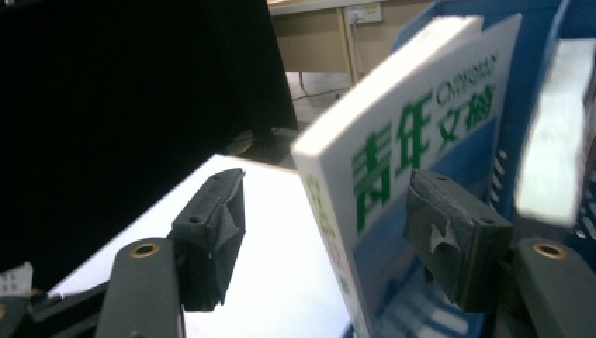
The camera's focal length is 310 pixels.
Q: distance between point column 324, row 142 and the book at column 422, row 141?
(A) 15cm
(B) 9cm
(B)
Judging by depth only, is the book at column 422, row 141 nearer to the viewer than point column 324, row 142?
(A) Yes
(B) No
(B)
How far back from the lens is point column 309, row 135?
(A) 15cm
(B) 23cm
(A)
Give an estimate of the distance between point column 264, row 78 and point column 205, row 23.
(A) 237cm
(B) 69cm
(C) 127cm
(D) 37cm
(D)
